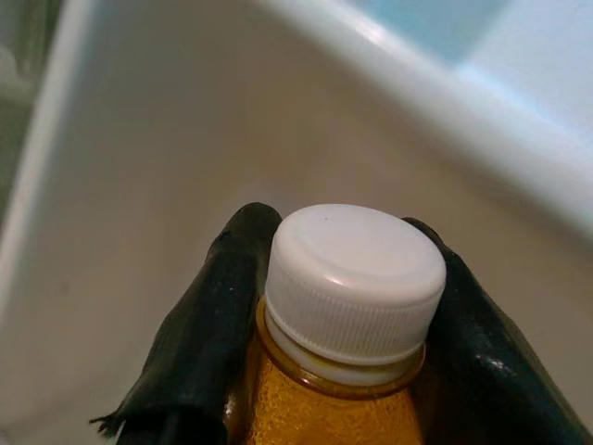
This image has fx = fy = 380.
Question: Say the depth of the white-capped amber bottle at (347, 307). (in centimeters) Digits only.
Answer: 5.4

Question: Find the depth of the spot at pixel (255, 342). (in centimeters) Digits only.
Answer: 6.1

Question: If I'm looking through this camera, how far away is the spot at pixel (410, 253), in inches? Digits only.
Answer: 2.5

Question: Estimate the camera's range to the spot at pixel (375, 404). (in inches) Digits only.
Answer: 2.3

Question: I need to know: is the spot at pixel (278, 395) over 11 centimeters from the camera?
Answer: no

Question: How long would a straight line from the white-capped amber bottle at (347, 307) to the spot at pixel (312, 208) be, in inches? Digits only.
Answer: 0.9

